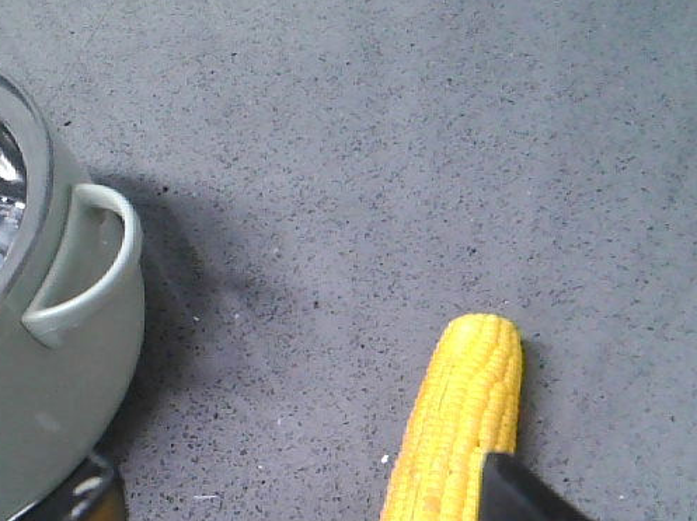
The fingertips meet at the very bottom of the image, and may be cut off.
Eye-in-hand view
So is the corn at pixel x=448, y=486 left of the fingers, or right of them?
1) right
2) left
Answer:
1
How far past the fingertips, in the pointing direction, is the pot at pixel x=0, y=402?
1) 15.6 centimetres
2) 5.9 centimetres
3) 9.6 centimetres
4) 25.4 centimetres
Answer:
1
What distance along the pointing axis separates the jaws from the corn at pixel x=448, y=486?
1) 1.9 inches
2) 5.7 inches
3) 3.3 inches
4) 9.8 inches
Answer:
2
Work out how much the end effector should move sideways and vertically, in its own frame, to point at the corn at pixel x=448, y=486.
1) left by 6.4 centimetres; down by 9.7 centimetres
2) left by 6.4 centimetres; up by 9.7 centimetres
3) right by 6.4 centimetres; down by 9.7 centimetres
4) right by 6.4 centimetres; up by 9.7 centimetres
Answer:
3
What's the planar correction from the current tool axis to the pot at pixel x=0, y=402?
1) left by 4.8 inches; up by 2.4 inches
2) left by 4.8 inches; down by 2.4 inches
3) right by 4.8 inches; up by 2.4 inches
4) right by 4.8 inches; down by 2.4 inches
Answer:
2
